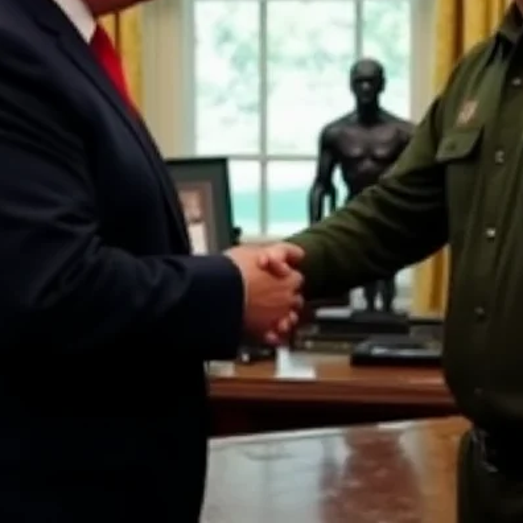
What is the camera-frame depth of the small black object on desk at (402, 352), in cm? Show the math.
Edge pixels: (352, 350), (442, 350)
Physical size across the view ≈ 20.2 cm
Size in the image = 442 − 352 = 90 px
Focal length ≈ 1460 px
Distance = focal length × physical size ÷ size in the image = 1460 × 20.2 ÷ 90 = 327.7 cm
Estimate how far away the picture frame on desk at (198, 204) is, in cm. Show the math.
Edge pixels: (195, 157), (211, 254)
Physical size across the view ≈ 24.3 cm
Size in the image = √((211 − 195)² + (254 − 157)²) = 98 px
Distance = focal length × physical size ÷ size in the image = 1460 × 24.3 ÷ 98 = 362.0 cm
